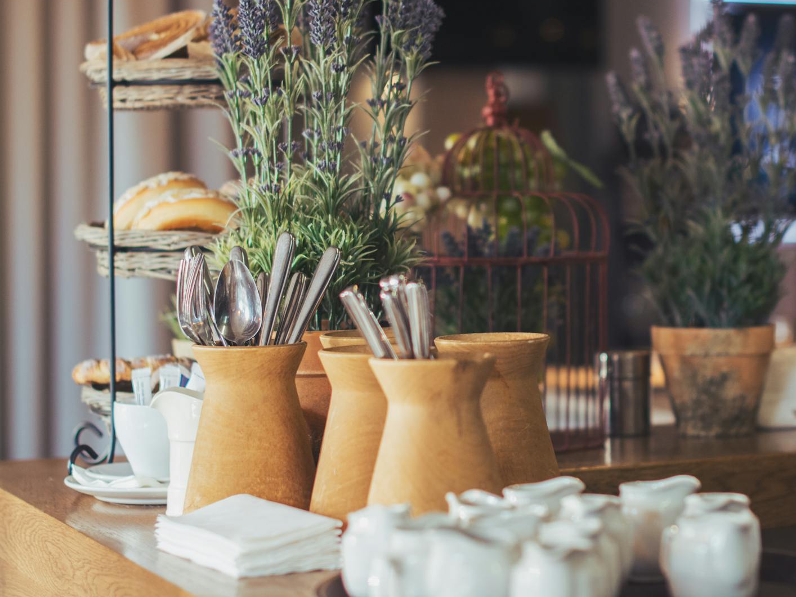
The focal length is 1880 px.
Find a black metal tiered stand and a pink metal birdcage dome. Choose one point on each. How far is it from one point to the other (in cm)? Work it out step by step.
Black metal tiered stand: pixel (111, 158), depth ≈ 198.6 cm
Pink metal birdcage dome: pixel (524, 260), depth ≈ 219.3 cm
Gap in the image plane ≈ 44.8 cm
Depth gap = 219.3 − 198.6 = 20.7 cm
Straight-line distance = √(gap in the image plane² + depth gap²) = √(44.8² + 20.7²) = 49.4 cm
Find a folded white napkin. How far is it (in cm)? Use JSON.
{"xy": [252, 538], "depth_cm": 154.3}
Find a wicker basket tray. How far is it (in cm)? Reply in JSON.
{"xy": [158, 83], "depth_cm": 208.7}
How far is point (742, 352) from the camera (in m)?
2.273
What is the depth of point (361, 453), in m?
1.610
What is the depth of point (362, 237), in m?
1.807
